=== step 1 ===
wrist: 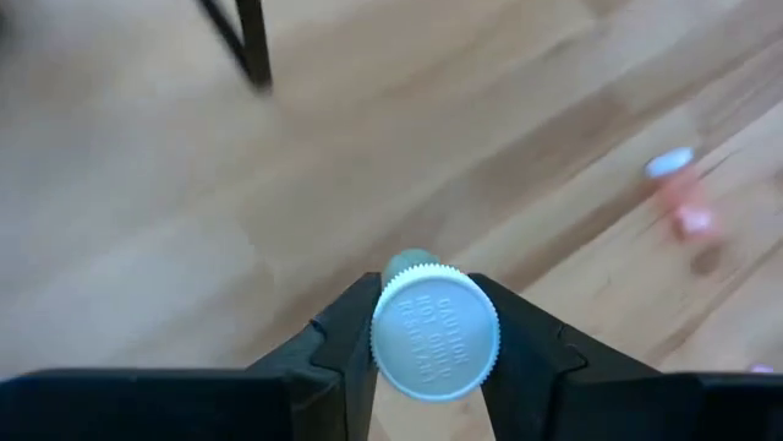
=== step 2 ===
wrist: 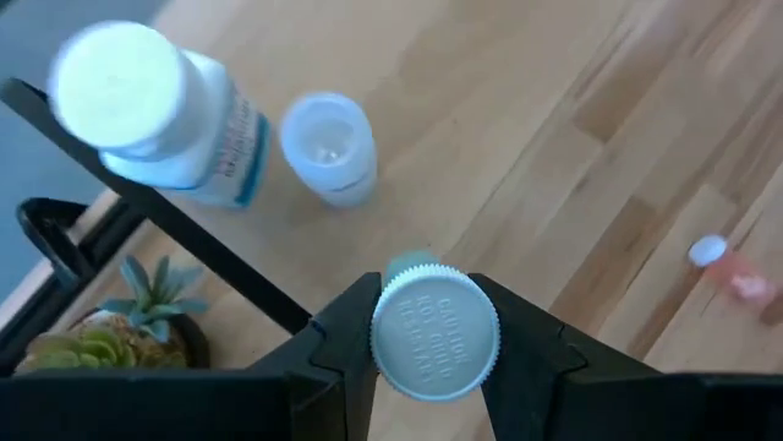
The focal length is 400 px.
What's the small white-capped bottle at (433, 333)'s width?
About 2.7 cm
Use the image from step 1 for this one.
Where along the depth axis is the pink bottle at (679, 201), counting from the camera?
About 29.3 cm
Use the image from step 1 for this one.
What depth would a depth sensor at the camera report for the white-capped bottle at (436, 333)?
About 8.0 cm
